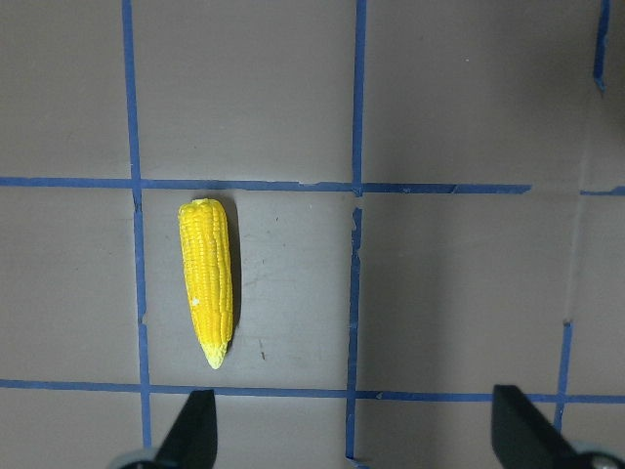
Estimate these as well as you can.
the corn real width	4.7cm.
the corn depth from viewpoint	45.6cm.
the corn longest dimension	18.5cm.
